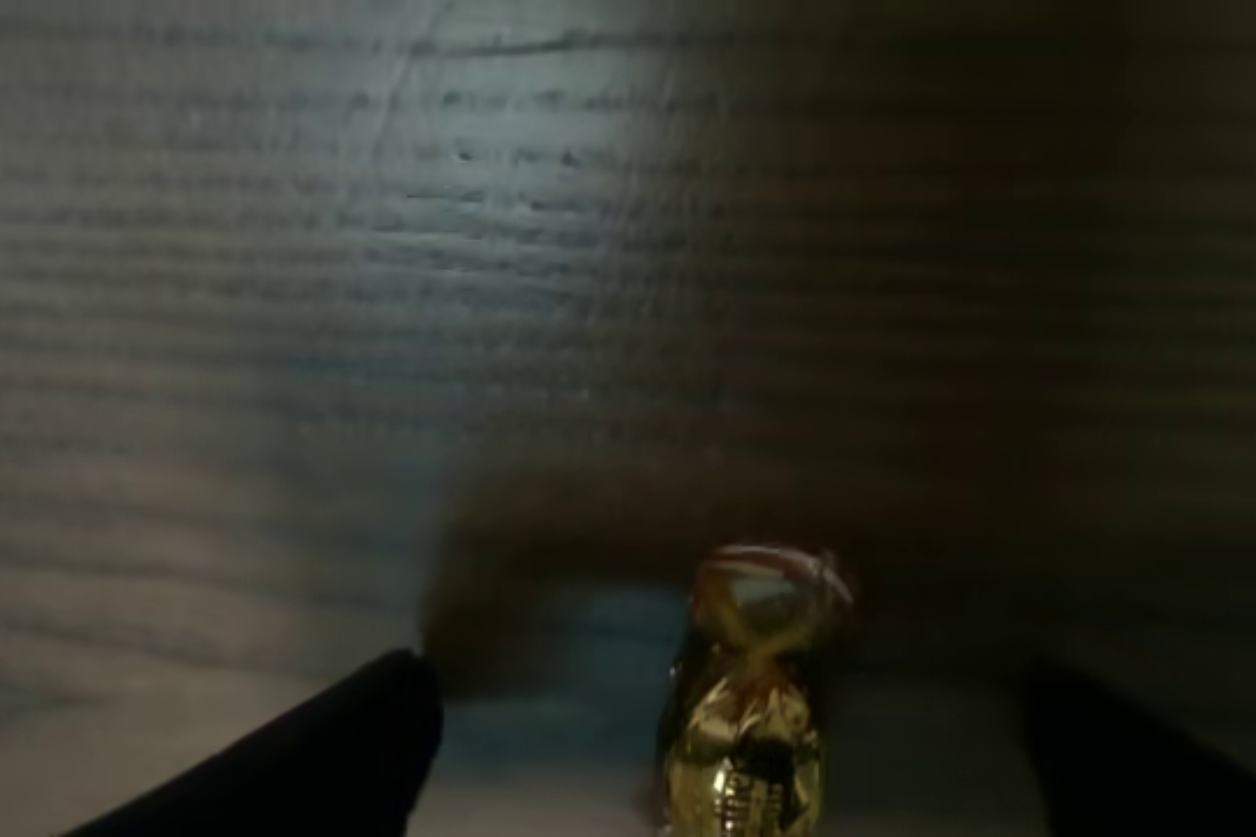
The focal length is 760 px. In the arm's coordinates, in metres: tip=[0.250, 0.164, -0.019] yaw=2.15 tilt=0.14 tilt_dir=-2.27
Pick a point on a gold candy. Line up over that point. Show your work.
Gold candy: pixel (747, 712)
Where the gripper would land: (740, 659)
Error right in the picture ≈ 0.001 m
Error up in the picture ≈ 0.003 m
Picture right, in the arm's axes = (cos(yaw), sin(yaw)) = (cos(2.15), sin(2.15)) = (-0.547, 0.837)
Picture up, in the arm's axes = (-sin(yaw), cos(yaw)) = (-0.837, -0.547)
Move = error right × picture right + error up × picture up = 0.001 × (-0.547, 0.837) + 0.003 × (-0.837, -0.547) = (-0.003, -0.001) m
New position = tip + move = (0.250, 0.164) + (-0.003, -0.001) = (0.247, 0.163) m
Length of the move = √((-0.003)² + (-0.001)²) = 0.003 m
Lined up before moving (within 0.02 m)? 0.003 < 0.02, so yes
